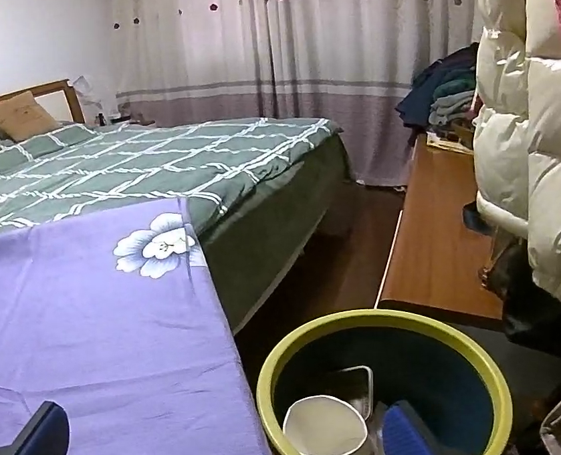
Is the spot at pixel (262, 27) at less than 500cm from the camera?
Yes.
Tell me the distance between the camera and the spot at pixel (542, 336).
41.5cm.
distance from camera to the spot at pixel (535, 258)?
32.6cm, roughly.
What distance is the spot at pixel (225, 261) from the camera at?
The depth is 108.4cm.
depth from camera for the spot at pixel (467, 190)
About 120.7cm.
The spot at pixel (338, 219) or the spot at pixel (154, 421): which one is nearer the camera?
Looks like the spot at pixel (154, 421).
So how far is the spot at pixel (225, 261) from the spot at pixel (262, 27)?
The distance is about 242.1cm.
